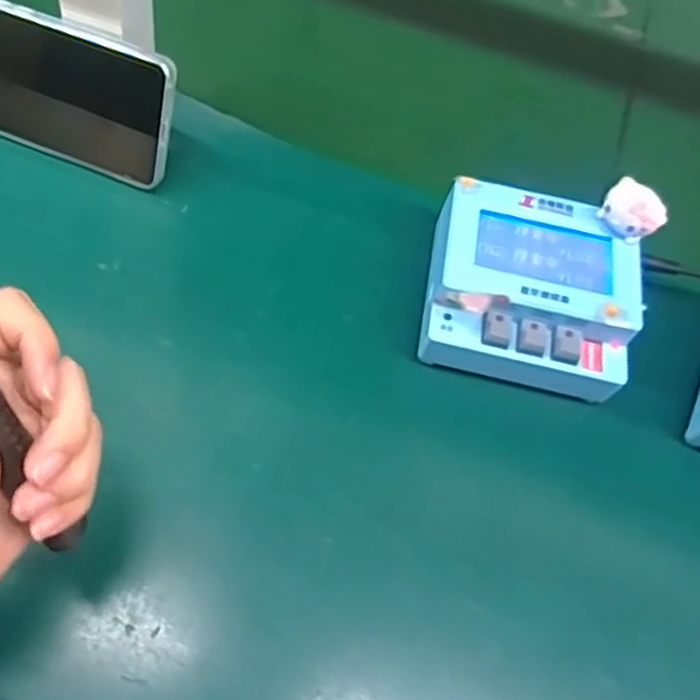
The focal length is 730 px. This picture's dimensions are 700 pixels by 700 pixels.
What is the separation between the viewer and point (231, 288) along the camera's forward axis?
40.6cm

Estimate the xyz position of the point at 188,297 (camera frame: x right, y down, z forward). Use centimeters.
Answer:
(-9.3, -3.0, 39.9)

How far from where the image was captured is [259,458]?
1.234 feet

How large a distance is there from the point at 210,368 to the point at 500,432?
0.503 feet

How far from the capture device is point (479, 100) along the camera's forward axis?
60.3 centimetres

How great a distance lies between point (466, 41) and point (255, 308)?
0.35 meters

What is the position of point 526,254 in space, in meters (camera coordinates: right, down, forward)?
(0.089, -0.051, 0.399)

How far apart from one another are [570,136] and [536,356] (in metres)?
0.25

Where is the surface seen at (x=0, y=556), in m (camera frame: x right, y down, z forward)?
(-0.135, 0.078, 0.264)

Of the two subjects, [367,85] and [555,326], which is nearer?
[555,326]

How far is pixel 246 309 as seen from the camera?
0.40 m

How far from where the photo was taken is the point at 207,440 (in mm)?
373

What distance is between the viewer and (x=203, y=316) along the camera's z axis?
1.298 feet

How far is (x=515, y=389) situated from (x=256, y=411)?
0.14 meters

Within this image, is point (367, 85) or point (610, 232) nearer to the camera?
point (610, 232)

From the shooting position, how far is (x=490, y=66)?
0.61 meters

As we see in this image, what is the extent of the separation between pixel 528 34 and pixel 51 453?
0.53 m

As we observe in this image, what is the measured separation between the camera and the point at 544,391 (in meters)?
0.39

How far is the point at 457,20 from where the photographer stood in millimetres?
627

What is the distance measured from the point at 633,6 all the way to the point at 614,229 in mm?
308
